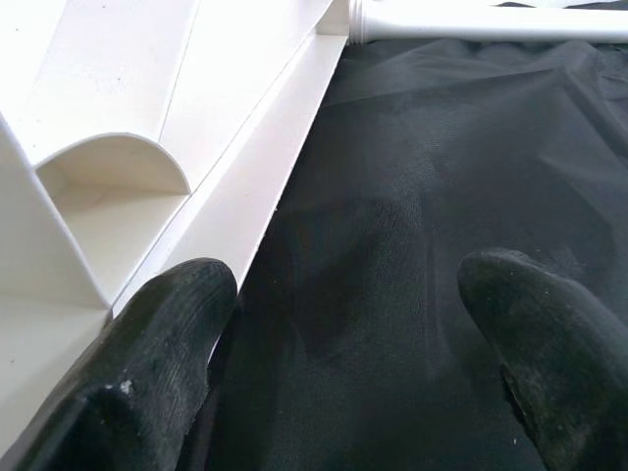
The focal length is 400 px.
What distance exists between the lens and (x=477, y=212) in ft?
0.653

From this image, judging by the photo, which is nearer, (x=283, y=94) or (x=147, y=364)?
(x=147, y=364)

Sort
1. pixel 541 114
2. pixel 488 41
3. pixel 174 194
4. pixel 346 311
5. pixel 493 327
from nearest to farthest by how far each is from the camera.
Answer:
pixel 493 327 → pixel 174 194 → pixel 346 311 → pixel 541 114 → pixel 488 41

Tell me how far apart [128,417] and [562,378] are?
6.9cm

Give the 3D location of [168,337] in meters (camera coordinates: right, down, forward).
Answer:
(-0.024, 0.018, 0.066)

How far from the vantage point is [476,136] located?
25.8 cm

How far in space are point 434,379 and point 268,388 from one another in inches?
2.22

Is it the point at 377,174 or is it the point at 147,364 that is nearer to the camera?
the point at 147,364

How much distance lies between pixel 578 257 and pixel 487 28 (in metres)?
0.303

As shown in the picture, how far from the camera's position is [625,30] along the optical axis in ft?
1.234

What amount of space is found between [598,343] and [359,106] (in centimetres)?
25.0

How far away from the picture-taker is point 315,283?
168 millimetres

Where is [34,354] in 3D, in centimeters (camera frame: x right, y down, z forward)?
(-5.5, 2.4, 7.8)

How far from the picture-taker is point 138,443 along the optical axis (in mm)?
59

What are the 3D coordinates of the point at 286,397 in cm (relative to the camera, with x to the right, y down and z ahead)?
(-0.9, 5.6, 13.4)

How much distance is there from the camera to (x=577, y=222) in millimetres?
193

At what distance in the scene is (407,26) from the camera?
39.0 centimetres

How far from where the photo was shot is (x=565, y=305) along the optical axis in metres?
0.068

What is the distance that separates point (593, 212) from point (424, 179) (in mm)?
85

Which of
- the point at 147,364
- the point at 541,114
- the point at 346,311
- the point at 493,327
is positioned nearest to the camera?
the point at 147,364

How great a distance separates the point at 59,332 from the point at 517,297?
0.304ft

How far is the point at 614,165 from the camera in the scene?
233 millimetres

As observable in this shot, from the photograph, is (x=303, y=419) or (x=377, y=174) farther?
(x=377, y=174)
